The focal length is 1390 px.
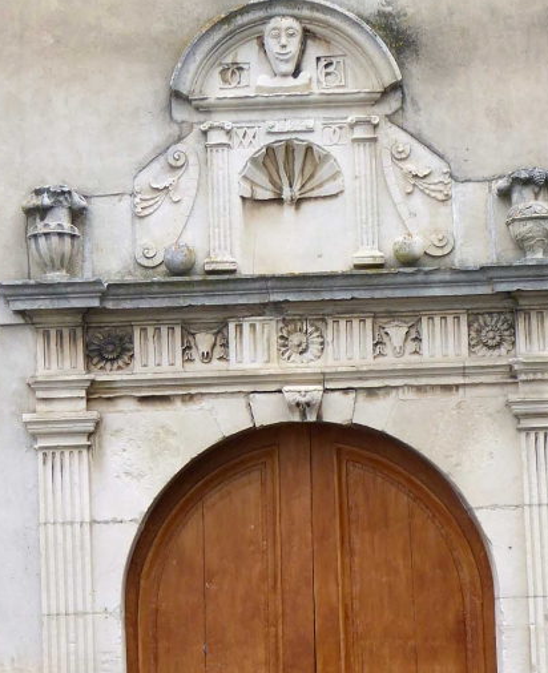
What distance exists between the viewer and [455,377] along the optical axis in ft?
20.7

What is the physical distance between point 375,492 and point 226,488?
2.28 feet

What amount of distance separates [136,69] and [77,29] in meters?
0.34

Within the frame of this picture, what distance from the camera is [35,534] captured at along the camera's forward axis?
20.6ft

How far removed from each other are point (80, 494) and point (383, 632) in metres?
1.53

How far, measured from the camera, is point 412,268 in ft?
20.9

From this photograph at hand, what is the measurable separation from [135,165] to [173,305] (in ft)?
2.30

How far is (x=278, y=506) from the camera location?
6.45 metres

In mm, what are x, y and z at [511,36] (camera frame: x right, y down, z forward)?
(1109, -1399, 6534)

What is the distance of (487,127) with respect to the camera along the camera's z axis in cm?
649

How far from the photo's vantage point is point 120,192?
21.3 feet

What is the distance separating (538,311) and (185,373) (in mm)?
1628

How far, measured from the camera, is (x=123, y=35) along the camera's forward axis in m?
6.58

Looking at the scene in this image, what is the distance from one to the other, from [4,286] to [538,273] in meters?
2.39

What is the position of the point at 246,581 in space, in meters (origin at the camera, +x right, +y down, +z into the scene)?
(-0.13, 1.14, 6.40)

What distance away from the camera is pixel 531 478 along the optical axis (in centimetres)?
624

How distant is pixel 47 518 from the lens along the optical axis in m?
6.25

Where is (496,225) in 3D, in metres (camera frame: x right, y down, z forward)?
(1.03, -0.51, 6.42)
